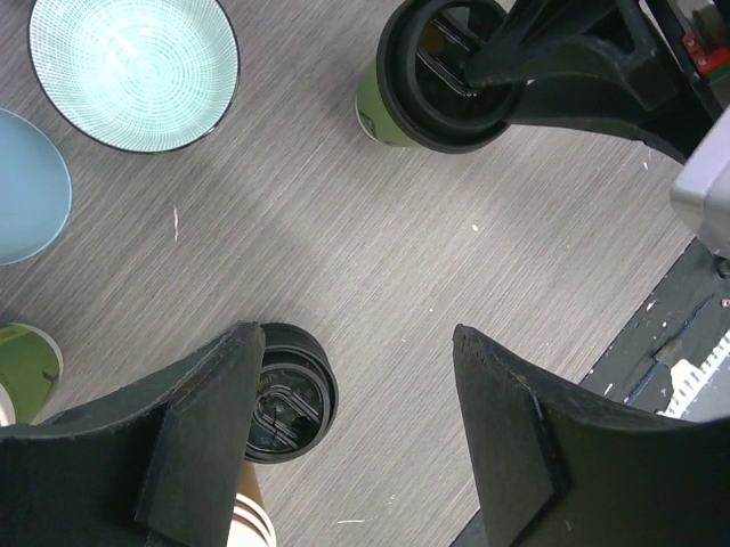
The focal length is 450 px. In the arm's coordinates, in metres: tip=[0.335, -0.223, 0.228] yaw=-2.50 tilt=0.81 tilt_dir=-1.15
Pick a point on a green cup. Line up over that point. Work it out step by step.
Green cup: pixel (31, 361)
Spot straight below the gripper: (297, 273)
Error right in the image ≈ -0.168 m
Error up in the image ≈ -0.047 m
Image right, in the arm's axes = (cos(yaw), sin(yaw)) = (cos(-2.50), sin(-2.50)) = (-0.801, -0.598)
Image up, in the arm's axes = (-sin(yaw), cos(yaw)) = (0.598, -0.801)
Move = error right * image right + error up * image up = -0.168 * (-0.801, -0.598) + (-0.047) * (0.598, -0.801) = (0.106, 0.138) m
Goal = tip + move = (0.335, -0.223) + (0.106, 0.138) = (0.441, -0.085) m
Length of the move = sqrt(0.106^2 + 0.138^2) = 0.174 m
Lined up before the move (within 0.02 m)? 0.174 >= 0.02, so no
